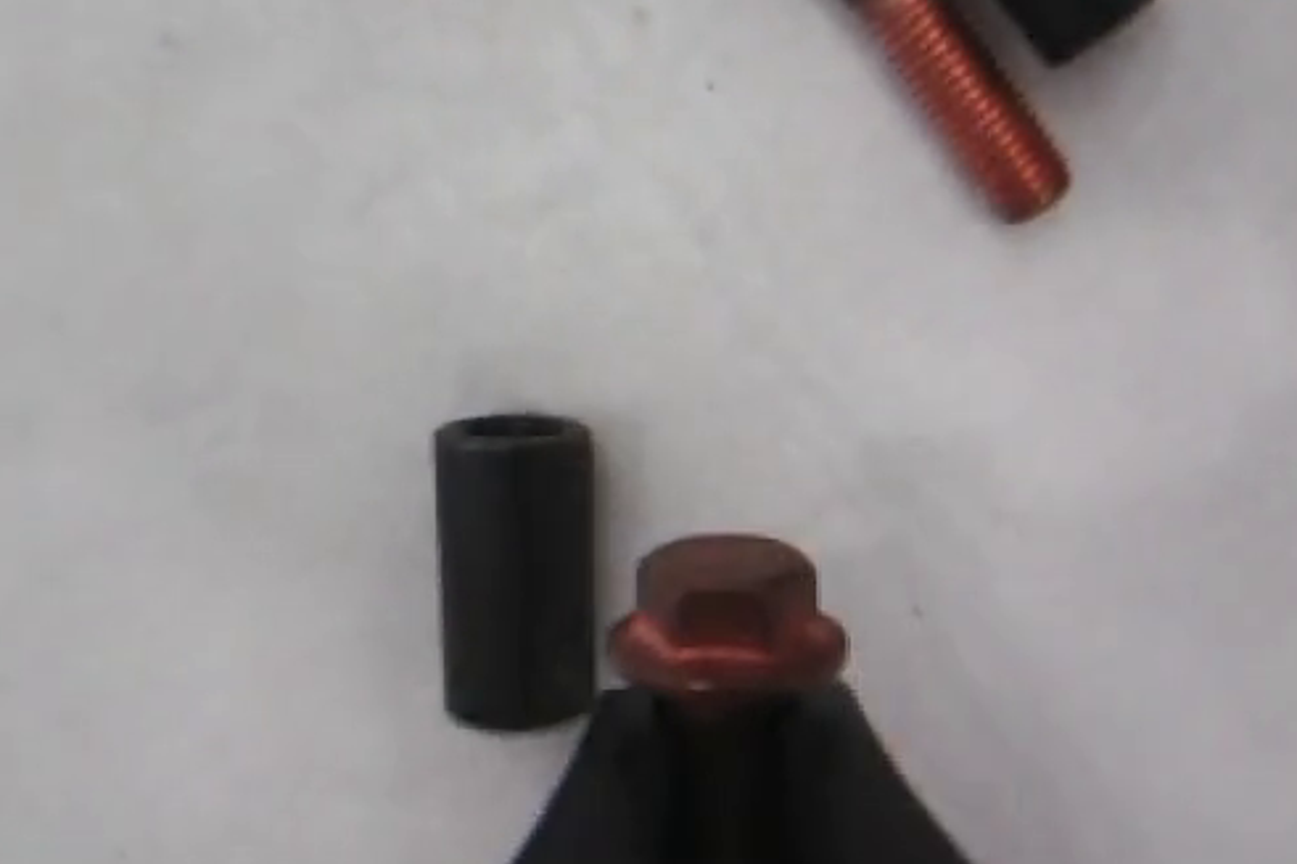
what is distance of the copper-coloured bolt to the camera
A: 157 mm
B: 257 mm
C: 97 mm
C
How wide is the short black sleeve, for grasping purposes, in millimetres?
17 mm
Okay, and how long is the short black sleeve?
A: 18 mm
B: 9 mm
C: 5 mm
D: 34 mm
D
